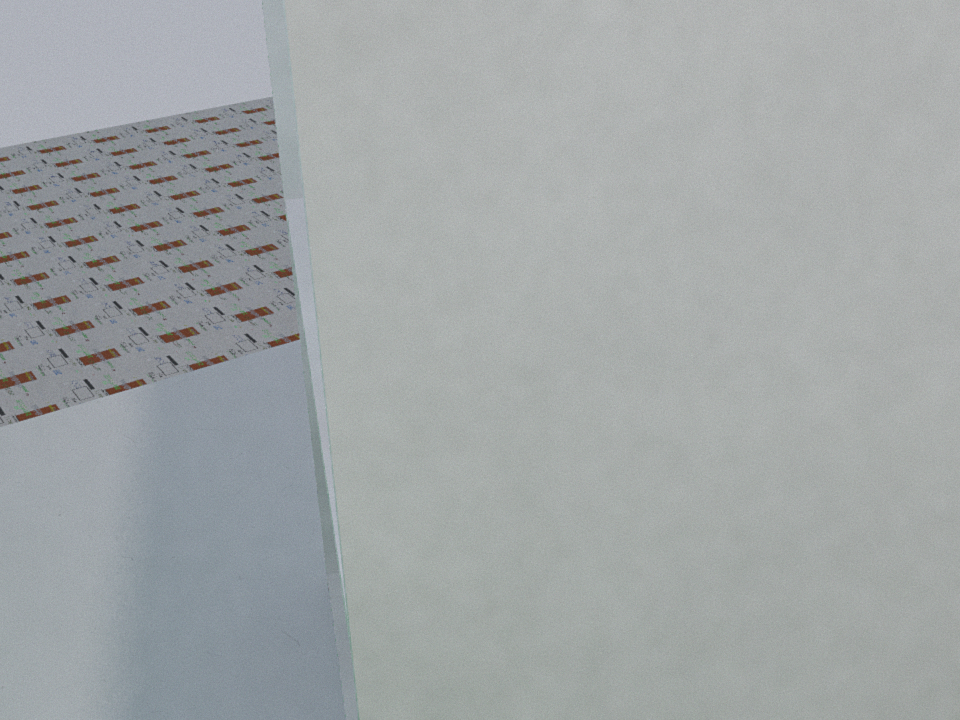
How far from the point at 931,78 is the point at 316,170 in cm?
16.1

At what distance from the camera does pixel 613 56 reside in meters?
0.304

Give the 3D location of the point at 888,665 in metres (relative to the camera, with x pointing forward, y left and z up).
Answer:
(0.414, -0.137, -0.102)

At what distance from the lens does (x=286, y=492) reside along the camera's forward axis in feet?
3.448

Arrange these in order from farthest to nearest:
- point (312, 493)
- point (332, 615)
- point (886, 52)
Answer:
point (312, 493)
point (332, 615)
point (886, 52)

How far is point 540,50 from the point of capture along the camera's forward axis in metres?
0.300

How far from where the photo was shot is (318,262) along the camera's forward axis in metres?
0.313

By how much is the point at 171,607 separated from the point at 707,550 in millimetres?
628

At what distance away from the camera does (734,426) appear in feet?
1.180

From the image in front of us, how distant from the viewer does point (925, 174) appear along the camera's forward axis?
1.099 feet

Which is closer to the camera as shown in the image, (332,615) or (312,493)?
(332,615)

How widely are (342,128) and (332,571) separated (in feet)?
2.165

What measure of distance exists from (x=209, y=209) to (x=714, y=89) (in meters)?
3.724

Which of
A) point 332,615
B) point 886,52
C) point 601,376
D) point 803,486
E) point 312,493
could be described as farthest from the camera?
point 312,493

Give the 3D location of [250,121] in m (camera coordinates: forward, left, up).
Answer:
(4.790, 0.888, 0.923)

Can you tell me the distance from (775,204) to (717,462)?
0.262ft

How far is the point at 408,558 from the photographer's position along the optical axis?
359 millimetres

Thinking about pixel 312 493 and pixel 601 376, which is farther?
pixel 312 493

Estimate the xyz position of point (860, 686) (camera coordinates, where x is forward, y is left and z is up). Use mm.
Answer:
(416, -128, -110)

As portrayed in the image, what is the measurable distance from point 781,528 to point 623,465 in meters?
0.059

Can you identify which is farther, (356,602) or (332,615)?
(332,615)

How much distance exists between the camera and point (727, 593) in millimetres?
387

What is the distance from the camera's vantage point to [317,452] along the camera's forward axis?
2.862ft
